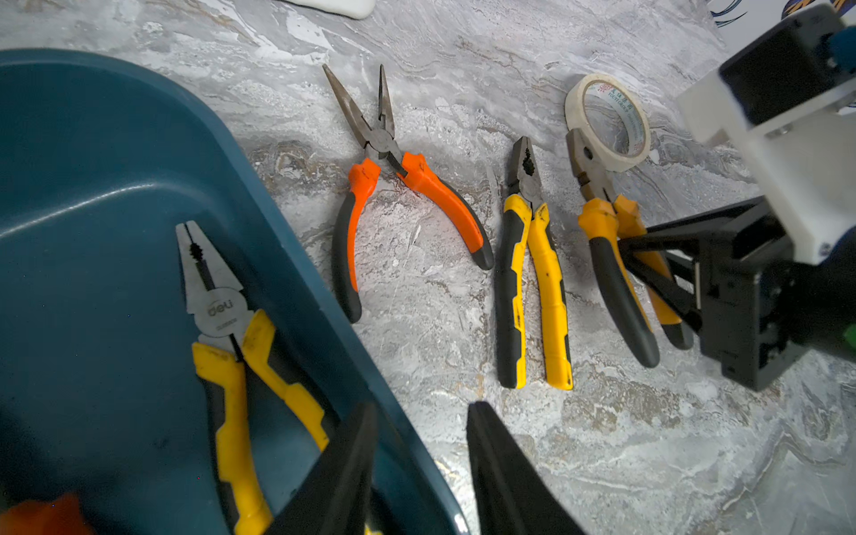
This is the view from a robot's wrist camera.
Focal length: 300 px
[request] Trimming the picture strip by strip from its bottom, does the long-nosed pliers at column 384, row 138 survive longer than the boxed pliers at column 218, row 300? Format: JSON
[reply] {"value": "yes"}
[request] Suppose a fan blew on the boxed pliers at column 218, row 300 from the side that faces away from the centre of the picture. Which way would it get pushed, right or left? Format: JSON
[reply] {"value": "right"}
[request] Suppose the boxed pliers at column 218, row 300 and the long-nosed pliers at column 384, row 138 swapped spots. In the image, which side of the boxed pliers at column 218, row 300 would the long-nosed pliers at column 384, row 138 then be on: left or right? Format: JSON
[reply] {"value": "left"}
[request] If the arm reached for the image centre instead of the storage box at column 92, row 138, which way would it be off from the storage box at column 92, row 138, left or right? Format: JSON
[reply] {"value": "right"}
